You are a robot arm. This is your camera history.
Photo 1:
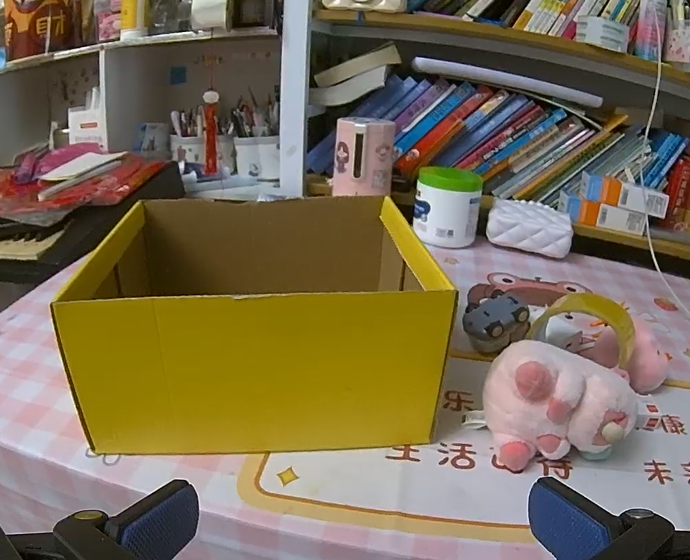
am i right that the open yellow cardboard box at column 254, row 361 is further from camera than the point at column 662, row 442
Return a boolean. false
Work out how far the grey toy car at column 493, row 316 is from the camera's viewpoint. Maybe 44.0 centimetres.
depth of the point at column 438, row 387 Maybe 32.0 centimetres.
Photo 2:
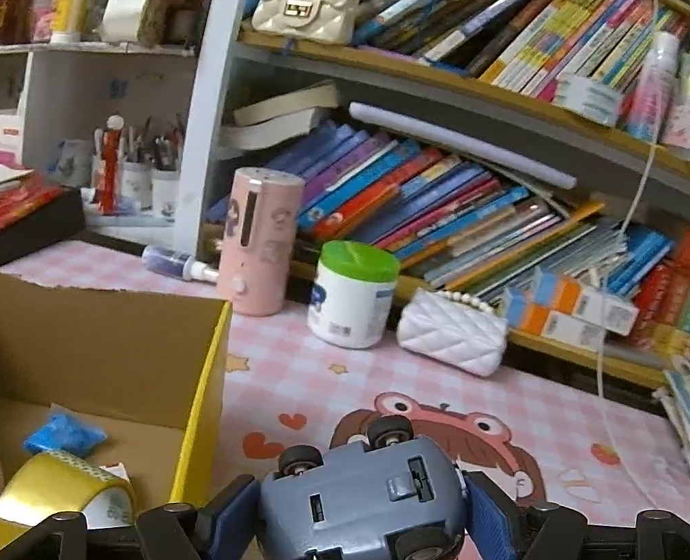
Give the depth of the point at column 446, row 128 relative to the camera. Close to 63.2 centimetres.
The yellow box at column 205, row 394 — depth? Approximately 25.2 centimetres.
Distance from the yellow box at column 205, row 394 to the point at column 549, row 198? About 56.0 centimetres, straight-line.
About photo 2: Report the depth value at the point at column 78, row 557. Maybe 7.0 centimetres.
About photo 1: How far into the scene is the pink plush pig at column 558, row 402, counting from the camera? The depth is 29.3 centimetres.
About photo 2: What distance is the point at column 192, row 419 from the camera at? 22.3 centimetres from the camera.
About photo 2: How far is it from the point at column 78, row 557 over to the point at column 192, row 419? The distance is about 15.6 centimetres.
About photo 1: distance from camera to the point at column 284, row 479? 30.6 centimetres or so.
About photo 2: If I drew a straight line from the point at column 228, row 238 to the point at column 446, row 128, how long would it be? That's roughly 30.5 centimetres.
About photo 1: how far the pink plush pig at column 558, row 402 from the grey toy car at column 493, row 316 15.3 centimetres or so.
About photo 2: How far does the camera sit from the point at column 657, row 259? 62.6 centimetres or so.
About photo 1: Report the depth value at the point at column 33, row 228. Estimated at 67.4 centimetres.
